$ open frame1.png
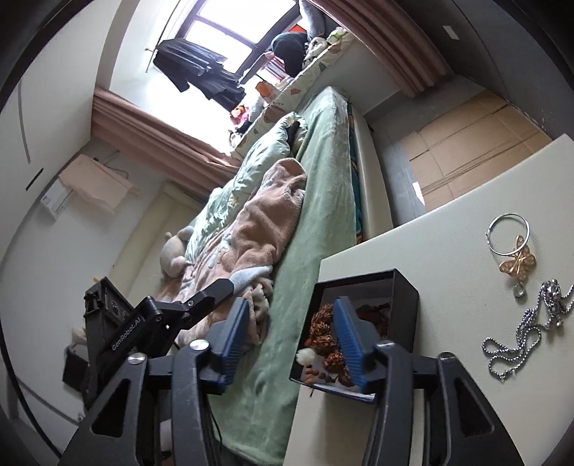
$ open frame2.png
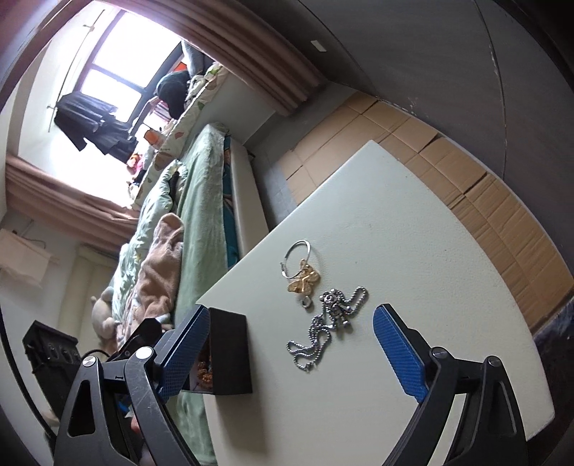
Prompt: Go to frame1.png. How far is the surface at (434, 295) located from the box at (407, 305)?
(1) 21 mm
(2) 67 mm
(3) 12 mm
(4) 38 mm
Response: 4

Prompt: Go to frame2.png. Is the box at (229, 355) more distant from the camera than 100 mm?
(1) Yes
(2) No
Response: 1

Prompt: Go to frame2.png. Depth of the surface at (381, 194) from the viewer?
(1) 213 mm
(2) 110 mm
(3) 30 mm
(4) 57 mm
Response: 1

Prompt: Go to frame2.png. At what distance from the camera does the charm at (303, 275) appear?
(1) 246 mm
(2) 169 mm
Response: 1

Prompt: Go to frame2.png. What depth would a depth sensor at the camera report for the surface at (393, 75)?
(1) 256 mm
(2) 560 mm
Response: 2

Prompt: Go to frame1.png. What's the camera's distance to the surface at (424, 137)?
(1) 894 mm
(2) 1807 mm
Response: 1

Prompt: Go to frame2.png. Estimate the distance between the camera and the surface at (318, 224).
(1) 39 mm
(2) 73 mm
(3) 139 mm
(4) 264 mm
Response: 4

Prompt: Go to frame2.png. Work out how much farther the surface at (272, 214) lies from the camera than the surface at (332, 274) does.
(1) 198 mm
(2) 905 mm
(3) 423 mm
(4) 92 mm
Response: 2

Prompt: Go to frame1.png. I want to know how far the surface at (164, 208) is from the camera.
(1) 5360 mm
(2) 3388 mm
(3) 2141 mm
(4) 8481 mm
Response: 3

